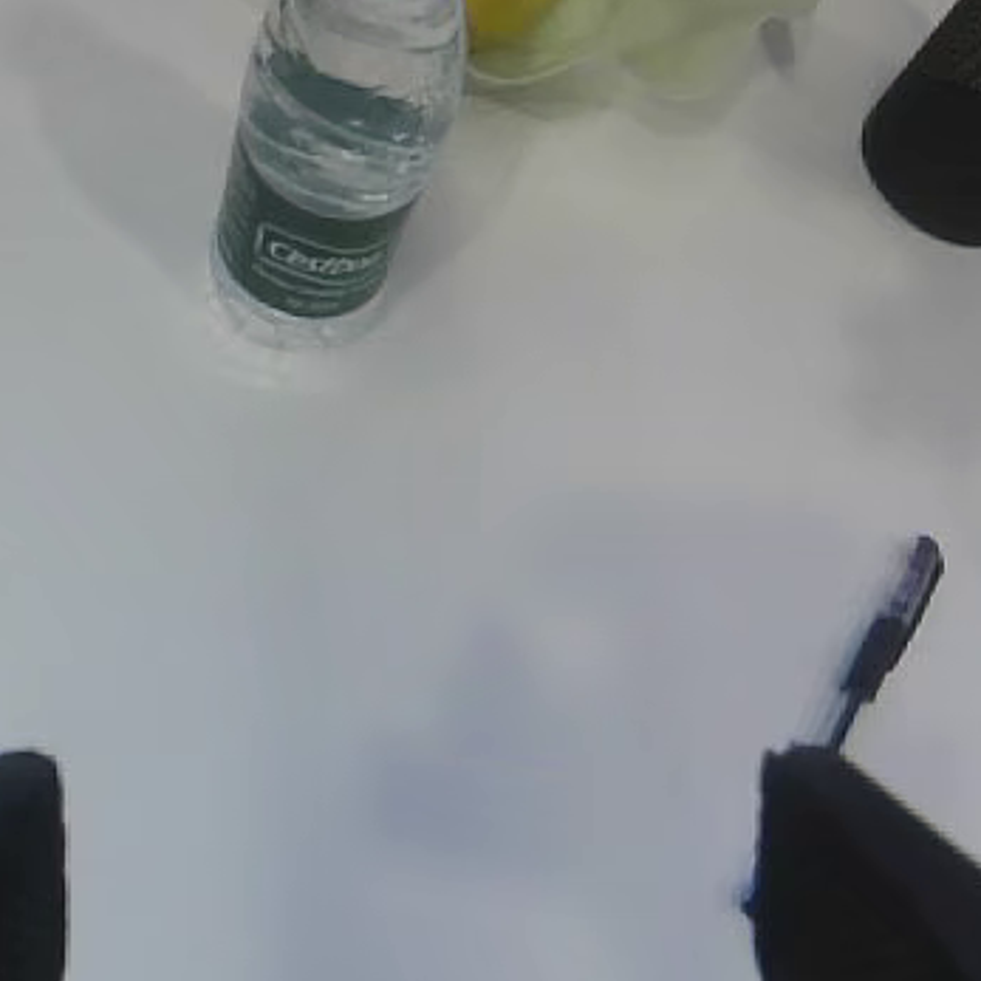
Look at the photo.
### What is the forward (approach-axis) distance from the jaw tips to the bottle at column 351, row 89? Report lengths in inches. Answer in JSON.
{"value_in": 10.6}

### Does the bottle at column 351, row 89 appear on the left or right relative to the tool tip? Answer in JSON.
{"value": "left"}

